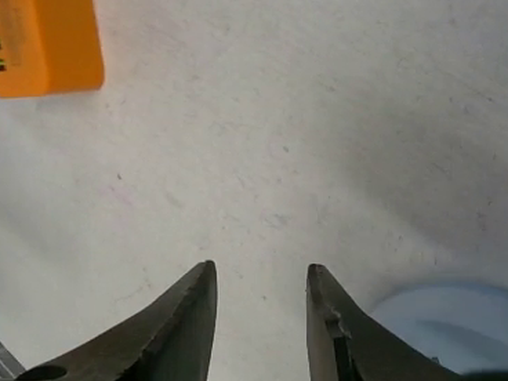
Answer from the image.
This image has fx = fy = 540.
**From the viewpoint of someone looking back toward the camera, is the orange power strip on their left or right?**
Right

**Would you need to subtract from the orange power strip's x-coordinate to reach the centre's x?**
No

